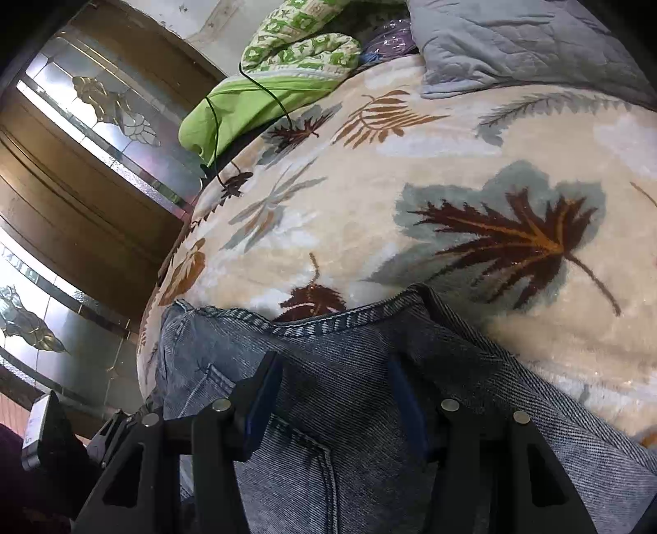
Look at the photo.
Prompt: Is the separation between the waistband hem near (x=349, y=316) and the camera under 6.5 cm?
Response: No.

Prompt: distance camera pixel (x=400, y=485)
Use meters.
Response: 0.082 m.

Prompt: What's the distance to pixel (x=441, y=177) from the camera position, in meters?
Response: 0.162 m.

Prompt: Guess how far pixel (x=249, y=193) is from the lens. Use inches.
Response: 14.6 in.

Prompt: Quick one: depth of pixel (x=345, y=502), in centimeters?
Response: 8.6 cm.

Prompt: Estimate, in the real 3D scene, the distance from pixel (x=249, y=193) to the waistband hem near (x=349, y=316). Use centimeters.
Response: 32.8 cm.

